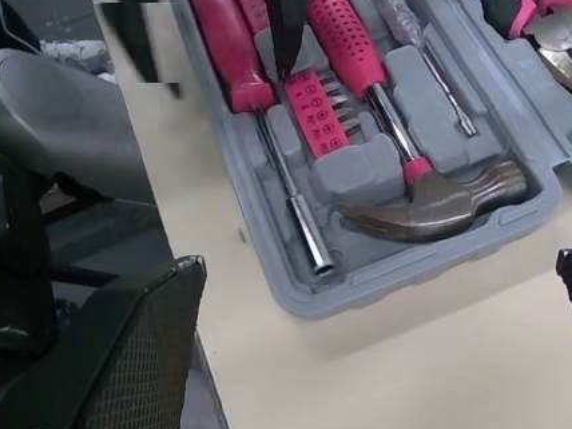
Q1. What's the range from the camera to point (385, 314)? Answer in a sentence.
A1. The range from the camera to point (385, 314) is 21.1 cm.

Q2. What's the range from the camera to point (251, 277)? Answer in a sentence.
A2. The range from the camera to point (251, 277) is 22.8 cm.

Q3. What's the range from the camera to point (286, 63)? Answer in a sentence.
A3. The range from the camera to point (286, 63) is 23.6 cm.

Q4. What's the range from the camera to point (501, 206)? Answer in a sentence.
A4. The range from the camera to point (501, 206) is 20.4 cm.

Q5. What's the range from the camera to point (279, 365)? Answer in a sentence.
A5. The range from the camera to point (279, 365) is 21.0 cm.

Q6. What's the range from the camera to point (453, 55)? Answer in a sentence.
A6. The range from the camera to point (453, 55) is 23.4 cm.

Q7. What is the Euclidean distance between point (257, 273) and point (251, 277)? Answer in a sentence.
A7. The real-world distance between point (257, 273) and point (251, 277) is approximately 0.3 cm.

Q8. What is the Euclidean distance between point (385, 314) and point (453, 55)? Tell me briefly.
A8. Straight-line distance, point (385, 314) to point (453, 55): 12.0 cm.

